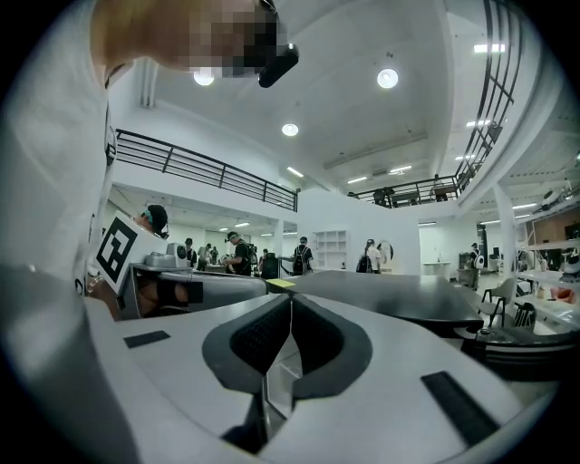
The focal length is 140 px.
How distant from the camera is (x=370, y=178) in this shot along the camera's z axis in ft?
19.466

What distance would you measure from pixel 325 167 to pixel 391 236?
4.355 meters

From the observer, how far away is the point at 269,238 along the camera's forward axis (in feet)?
19.103

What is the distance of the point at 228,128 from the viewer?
3610 millimetres

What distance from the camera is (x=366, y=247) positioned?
2769mm

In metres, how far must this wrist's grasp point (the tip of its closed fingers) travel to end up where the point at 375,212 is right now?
4.002

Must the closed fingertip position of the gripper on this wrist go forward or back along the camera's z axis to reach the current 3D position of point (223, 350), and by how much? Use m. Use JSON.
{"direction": "back", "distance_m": 0.062}

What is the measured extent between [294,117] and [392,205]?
444.8 cm

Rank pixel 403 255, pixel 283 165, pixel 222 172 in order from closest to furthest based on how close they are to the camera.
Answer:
pixel 403 255, pixel 222 172, pixel 283 165

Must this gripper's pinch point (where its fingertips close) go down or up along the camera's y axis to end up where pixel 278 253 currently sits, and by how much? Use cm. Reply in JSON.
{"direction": "down", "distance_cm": 80.3}

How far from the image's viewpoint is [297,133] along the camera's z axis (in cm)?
420.3

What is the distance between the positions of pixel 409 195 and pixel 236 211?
18.823ft

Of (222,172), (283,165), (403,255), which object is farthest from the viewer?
(283,165)

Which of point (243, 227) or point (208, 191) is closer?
point (208, 191)

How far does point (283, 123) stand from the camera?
3.781 m

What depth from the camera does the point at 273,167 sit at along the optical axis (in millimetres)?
5052

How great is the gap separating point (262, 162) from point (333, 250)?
3.940 meters

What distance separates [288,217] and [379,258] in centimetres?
349.0

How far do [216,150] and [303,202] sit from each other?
351.8 cm

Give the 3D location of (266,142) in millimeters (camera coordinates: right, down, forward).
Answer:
(-866, -3156, 4467)

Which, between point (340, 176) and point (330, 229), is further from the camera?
point (340, 176)

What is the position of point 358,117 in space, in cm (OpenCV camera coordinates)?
(214.1, -354.4, 335.1)

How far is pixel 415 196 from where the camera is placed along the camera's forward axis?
3.557m

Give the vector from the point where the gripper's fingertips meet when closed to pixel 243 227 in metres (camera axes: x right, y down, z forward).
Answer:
(-1.951, -0.147, 5.376)

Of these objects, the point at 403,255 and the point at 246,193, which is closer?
the point at 403,255

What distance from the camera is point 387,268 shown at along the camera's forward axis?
2.886m

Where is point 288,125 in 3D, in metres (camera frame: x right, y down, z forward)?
(-0.063, -3.177, 3.602)
